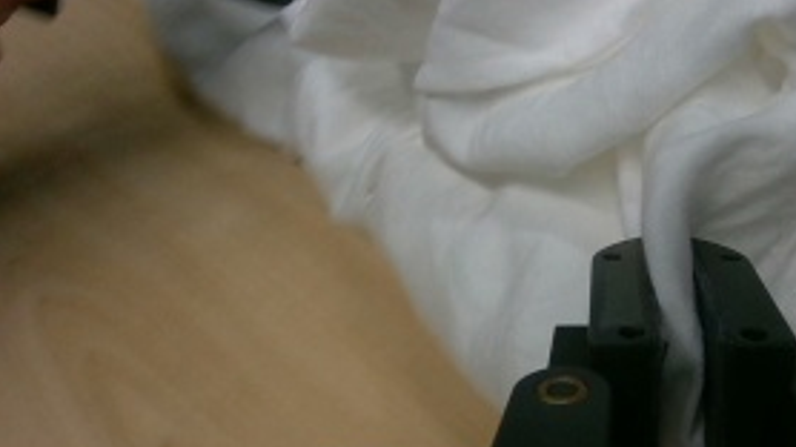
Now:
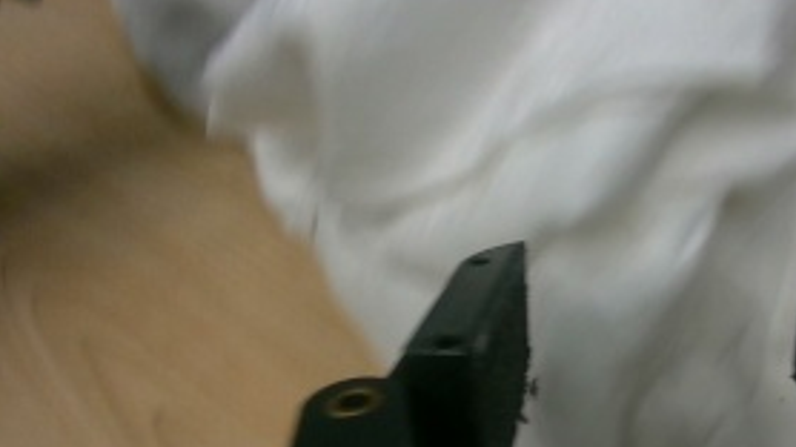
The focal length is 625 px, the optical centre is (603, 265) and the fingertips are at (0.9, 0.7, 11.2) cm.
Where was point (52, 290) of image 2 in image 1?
[59, 300]
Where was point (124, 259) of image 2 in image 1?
[134, 265]
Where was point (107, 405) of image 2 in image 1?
[111, 432]
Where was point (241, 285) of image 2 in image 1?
[256, 299]
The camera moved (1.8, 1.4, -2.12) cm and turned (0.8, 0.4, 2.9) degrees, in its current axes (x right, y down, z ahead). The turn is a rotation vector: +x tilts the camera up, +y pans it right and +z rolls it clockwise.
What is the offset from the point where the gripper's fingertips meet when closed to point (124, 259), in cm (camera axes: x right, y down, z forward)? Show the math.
Match in image 1: (134, 265)
Lens distortion: small
With the camera's turn undone = (134, 265) rotated by (-0.8, -0.4, -2.9) degrees = (128, 298)
Disparity in y = 298 − 259 = 39 px
Pixels from centre = 298 − 265 = 33 px
Depth = (focal length × move down − pixels from centre × move ahead) / disparity = (625 × 1.4 − 33 × (-2.12)) / 39 = (875 − (-69.96)) / 39 = 944.96 / 39 = 24.2 cm
Right of the camera ≈ -18.8 cm
Down from the camera ≈ -0.3 cm
Offset = (right, down, depth) − fingertips = (-18.8, -0.3, 24.2) − (0.9, 0.7, 11.2) = (-19.7, -1.0, 13.0) cm
Is that point where the fingertips would close? no
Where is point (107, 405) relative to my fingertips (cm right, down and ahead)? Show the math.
Match in image 1: (111, 432)
Lens distortion: small
With the camera's turn undone = (111, 432) rotated by (-0.8, -0.4, -2.9) degrees = (111, 467)
Disparity in y = 467 − 405 = 62 px
Pixels from centre = 467 − 265 = 202 px
Depth = (focal length × move down − pixels from centre × move ahead) / disparity = (625 × 1.4 − 202 × (-2.12)) / 62 = (875 − (-428.24)) / 62 = 1303.24 / 62 = 21.0 cm
Right of the camera ≈ -16.9 cm
Down from the camera ≈ 4.8 cm
Offset = (right, down, depth) − fingertips = (-16.9, 4.8, 21.0) − (0.9, 0.7, 11.2) = (-17.8, 4.1, 9.8) cm
Is that point where the fingertips would close? no
